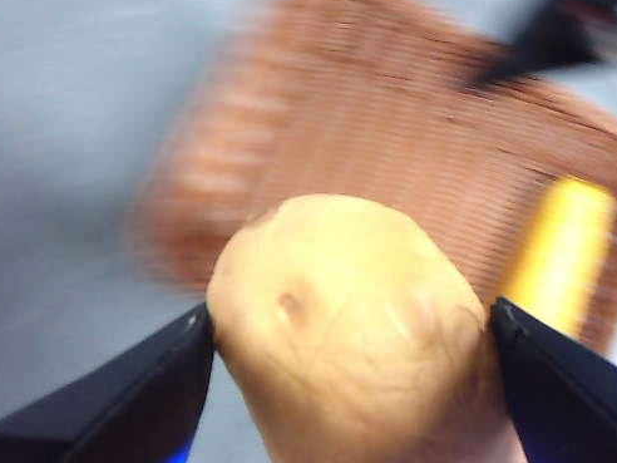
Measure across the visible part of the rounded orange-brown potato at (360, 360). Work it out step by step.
Physical span ~ 5.3 cm
Edges: (241, 391), (488, 328)
Span in the image = sqrt((488 - 241)**2 + (391 - 328)**2) = 255 px
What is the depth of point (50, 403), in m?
0.086
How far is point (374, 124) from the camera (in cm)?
39.2
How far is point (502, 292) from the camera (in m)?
0.385
